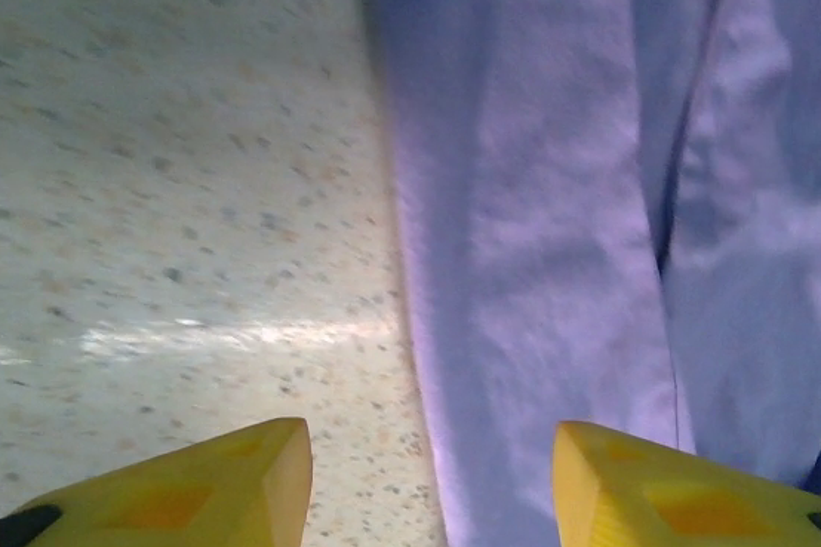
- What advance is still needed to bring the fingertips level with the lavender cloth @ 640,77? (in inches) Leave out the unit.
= 4
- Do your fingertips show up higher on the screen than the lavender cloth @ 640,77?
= no
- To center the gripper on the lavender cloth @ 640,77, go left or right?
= right
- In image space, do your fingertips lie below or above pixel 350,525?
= above
